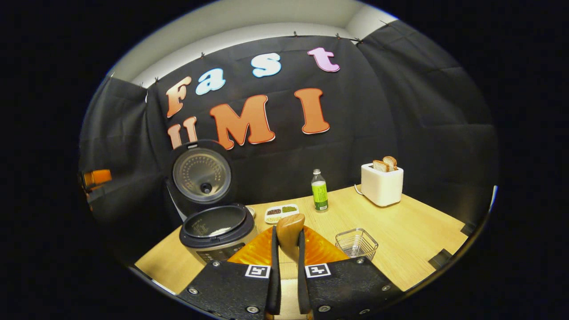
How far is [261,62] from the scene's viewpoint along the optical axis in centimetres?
69.3

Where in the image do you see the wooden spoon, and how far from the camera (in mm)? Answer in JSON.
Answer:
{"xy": [290, 234], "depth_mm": 117}

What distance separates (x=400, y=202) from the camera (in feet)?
1.468

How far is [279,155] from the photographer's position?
803mm

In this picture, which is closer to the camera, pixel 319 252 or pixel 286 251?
pixel 319 252

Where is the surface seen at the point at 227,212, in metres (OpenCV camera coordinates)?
(-0.197, 0.187, 0.414)

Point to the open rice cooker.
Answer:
[216, 231]

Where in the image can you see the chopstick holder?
(356, 243)

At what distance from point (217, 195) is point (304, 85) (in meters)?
0.800

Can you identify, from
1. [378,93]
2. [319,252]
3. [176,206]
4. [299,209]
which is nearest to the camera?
[319,252]

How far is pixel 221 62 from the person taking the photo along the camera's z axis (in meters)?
0.681

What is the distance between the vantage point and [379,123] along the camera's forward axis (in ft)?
2.542

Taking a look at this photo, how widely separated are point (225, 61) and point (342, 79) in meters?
0.825

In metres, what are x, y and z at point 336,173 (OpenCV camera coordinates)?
(0.307, 0.074, 0.833)

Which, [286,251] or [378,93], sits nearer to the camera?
[286,251]

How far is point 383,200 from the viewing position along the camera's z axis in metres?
0.458

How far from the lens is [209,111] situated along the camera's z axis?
74.2cm

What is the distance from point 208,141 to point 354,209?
0.629 meters

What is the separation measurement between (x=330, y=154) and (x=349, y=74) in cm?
65.0

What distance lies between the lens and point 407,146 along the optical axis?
2.185 ft
